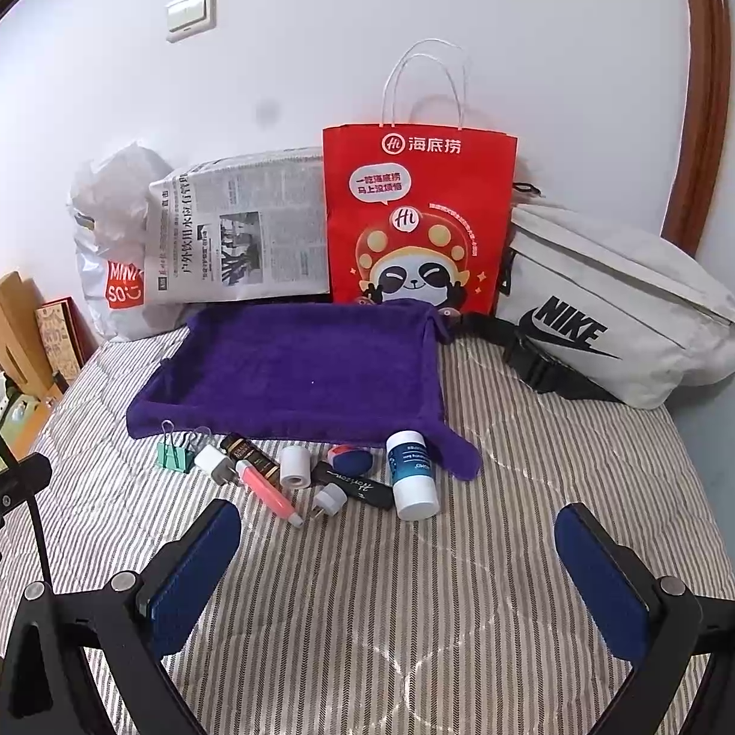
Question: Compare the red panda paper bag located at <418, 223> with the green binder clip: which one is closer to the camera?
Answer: Pretty sure it's the green binder clip.

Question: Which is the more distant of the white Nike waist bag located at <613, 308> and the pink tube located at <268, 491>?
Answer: Probably the white Nike waist bag.

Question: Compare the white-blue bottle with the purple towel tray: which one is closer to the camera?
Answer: The white-blue bottle, I think.

